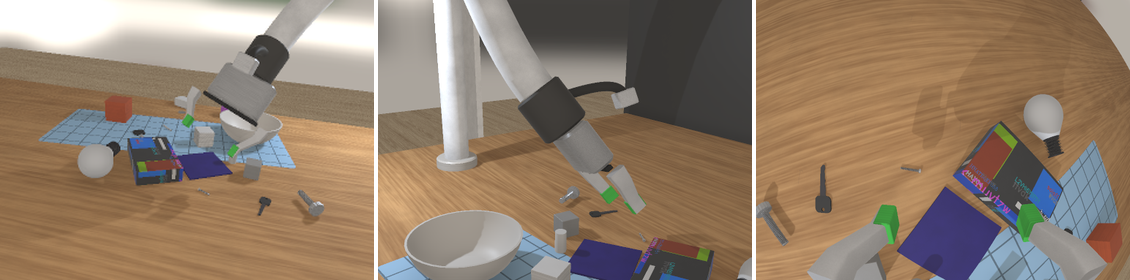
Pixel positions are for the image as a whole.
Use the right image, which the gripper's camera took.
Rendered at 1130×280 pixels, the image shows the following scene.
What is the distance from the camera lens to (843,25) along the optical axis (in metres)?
0.23

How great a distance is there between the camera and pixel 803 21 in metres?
0.21

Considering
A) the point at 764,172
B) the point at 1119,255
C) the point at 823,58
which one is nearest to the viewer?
the point at 764,172

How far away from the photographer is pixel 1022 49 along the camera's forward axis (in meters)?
0.32

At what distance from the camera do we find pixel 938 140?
21.9cm

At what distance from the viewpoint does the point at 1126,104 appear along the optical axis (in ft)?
1.53

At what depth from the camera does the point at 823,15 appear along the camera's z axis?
225 mm

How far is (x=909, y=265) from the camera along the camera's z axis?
170 millimetres

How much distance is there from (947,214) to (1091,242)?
28.4cm

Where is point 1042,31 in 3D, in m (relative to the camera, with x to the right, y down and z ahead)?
(0.253, -0.277, 0.378)

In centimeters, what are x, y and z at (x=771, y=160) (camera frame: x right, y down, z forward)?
(-20.0, 2.4, 15.5)

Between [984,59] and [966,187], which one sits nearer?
[966,187]

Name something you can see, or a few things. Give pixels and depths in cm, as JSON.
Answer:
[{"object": "bolt", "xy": [911, 170], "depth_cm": 19.7}, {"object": "box", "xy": [1008, 176], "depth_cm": 19.9}, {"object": "bulb", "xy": [1045, 120], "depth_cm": 21.6}, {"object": "key", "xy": [823, 197], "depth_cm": 16.3}, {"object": "cube", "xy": [871, 270], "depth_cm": 13.5}, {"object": "tile", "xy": [950, 238], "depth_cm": 18.7}]

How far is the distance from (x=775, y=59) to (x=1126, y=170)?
0.80 meters

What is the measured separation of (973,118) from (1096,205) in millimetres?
305

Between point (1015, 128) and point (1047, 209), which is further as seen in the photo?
point (1015, 128)

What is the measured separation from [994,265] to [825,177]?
0.22 m

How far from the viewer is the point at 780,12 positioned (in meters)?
0.20
